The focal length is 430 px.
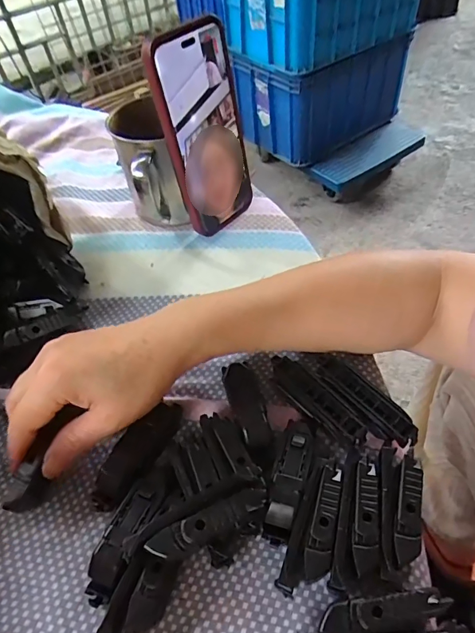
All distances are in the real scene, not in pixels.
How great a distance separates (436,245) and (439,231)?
61 mm

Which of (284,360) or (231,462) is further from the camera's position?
(284,360)

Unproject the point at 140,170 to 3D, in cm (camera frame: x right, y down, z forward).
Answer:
(-8.1, -12.1, 37.3)

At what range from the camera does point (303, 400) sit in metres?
0.281

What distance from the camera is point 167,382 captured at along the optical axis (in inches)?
10.26

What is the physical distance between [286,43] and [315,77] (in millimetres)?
150

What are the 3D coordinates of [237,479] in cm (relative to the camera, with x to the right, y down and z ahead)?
(0.0, 9.0, 23.0)

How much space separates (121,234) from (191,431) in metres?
0.231

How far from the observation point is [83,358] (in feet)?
0.813

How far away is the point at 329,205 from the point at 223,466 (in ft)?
5.578

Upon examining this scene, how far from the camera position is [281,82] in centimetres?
156.1

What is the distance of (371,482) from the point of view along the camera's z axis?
0.238 m

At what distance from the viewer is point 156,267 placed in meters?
0.403

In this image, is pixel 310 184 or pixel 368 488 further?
pixel 310 184

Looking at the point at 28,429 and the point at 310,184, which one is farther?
the point at 310,184

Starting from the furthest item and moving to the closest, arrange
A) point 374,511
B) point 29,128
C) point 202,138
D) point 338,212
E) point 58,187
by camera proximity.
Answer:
point 338,212, point 29,128, point 58,187, point 202,138, point 374,511

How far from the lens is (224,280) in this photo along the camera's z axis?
38.9 cm

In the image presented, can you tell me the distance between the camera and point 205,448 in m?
0.263

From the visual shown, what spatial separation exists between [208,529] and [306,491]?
0.061 meters

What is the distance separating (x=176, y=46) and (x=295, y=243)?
18.0 centimetres

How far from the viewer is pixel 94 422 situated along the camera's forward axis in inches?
10.00

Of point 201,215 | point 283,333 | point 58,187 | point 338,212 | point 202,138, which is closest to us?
point 283,333

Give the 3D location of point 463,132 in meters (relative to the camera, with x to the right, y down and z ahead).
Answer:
(1.116, -0.905, 2.127)
